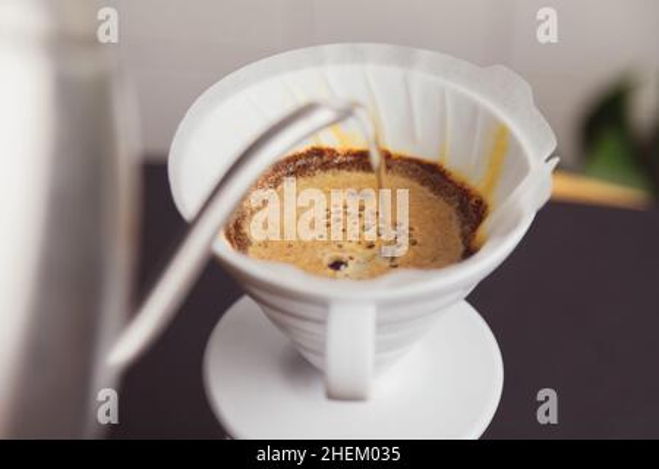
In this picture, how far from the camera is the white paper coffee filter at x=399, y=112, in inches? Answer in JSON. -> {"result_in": 20.0}
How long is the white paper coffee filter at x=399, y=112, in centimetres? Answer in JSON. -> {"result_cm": 11.8}
